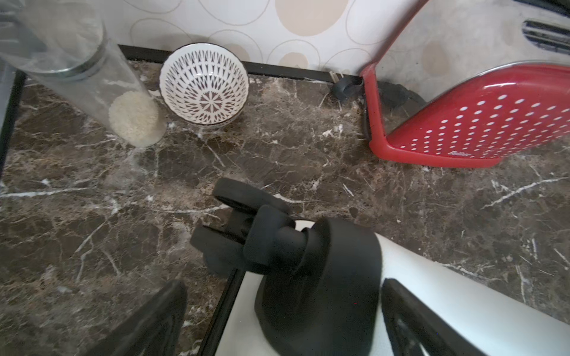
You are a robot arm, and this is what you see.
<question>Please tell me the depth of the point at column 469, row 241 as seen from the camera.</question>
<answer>~37 centimeters</answer>
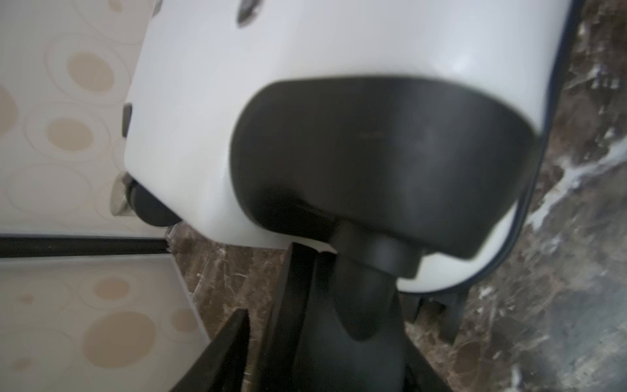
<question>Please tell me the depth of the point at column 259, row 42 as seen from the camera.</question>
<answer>~7 centimeters</answer>
